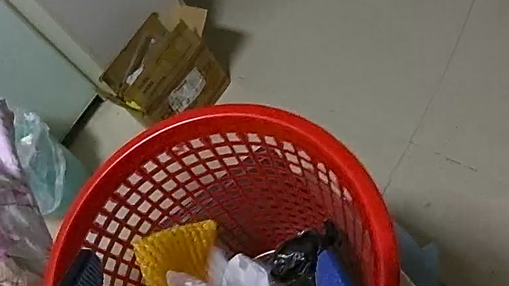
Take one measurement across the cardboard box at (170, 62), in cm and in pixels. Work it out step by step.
Actual size ≈ 29.7 cm
Opposite edges: (107, 86), (208, 49)
Size in the image = √((208 − 107)² + (86 − 49)²) = 108 px
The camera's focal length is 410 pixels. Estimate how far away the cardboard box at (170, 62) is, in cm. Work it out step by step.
Distance = focal length × actual size ÷ size in the image = 410 × 29.7 ÷ 108 = 112.8 cm
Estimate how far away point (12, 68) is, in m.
1.156
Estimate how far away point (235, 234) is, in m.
0.317
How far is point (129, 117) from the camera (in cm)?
133.1
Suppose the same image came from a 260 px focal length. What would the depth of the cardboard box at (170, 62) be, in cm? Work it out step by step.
Distance = focal length × actual size ÷ size in the image = 260 × 29.7 ÷ 108 = 71.5 cm
